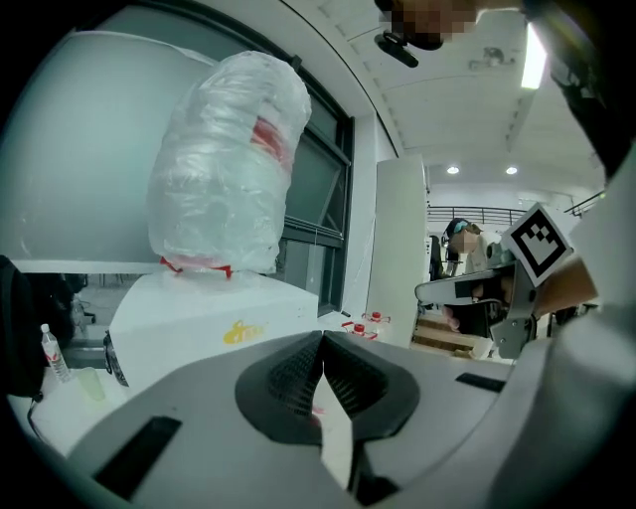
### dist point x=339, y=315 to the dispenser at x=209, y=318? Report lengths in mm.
1348 mm

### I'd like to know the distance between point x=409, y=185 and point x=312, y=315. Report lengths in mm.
1333 mm

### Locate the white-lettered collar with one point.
Not in view

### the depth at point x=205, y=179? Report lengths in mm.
141 mm

